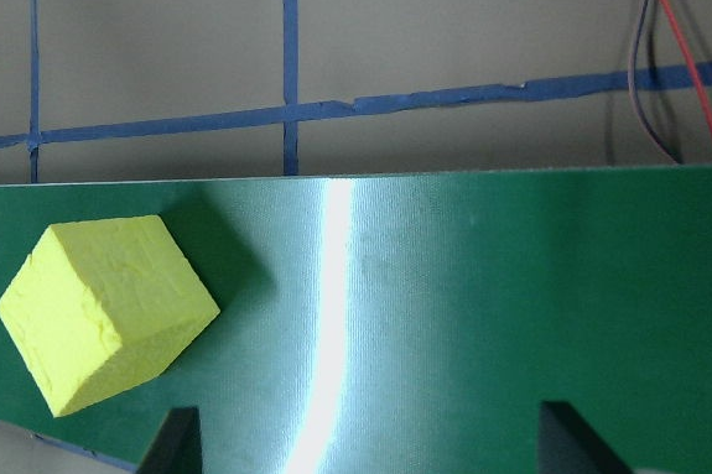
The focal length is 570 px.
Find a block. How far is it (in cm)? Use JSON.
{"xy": [104, 303], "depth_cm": 23.5}
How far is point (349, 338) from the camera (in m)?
0.239
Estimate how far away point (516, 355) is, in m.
0.206
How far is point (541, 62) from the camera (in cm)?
26.5
